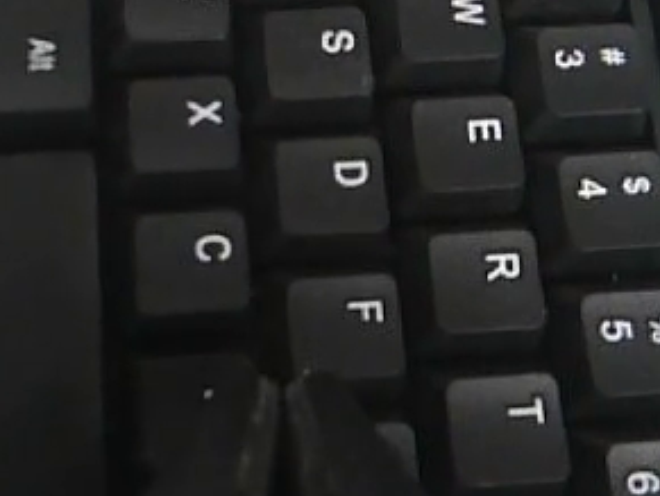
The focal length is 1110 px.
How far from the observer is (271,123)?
151 millimetres

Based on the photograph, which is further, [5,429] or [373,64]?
[373,64]

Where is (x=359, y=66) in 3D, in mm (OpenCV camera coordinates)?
(4, -25, 152)

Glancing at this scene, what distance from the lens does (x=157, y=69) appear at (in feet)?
0.495

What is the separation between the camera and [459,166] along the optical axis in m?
0.150

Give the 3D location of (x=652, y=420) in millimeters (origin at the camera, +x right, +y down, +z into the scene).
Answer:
(41, 22, 148)

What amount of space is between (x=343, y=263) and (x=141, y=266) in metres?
0.026

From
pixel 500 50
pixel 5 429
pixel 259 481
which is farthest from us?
pixel 500 50

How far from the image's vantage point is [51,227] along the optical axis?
142 millimetres

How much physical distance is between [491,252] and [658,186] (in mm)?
25

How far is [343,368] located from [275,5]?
0.171 ft

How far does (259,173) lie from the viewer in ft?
0.487

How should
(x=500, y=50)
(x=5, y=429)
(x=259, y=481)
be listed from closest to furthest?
(x=259, y=481) < (x=5, y=429) < (x=500, y=50)

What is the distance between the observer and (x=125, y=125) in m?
0.146

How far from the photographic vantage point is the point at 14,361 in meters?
0.137

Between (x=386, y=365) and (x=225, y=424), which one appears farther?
(x=386, y=365)

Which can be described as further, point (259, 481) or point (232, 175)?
point (232, 175)

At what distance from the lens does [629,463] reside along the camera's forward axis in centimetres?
14.3

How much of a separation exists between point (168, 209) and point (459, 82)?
0.045 metres

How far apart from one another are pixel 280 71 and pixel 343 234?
0.96 inches

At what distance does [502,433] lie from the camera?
0.142 m

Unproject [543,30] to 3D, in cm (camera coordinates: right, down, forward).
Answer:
(3.0, -3.1, 15.7)
